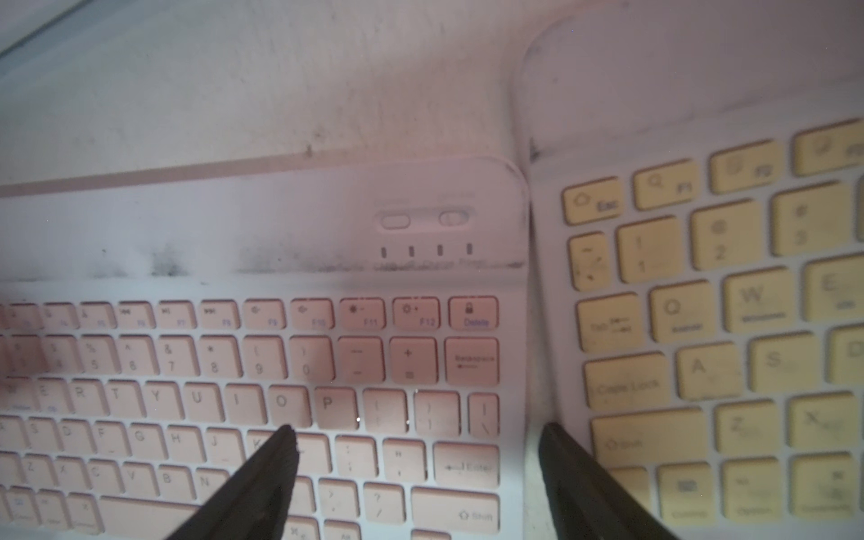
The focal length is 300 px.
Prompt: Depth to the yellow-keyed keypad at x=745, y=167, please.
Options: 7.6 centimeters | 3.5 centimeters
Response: 7.6 centimeters

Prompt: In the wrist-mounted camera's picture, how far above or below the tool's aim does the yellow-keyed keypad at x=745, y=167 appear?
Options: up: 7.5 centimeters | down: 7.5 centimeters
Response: up: 7.5 centimeters

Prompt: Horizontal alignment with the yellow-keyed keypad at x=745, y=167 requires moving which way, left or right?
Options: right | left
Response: right

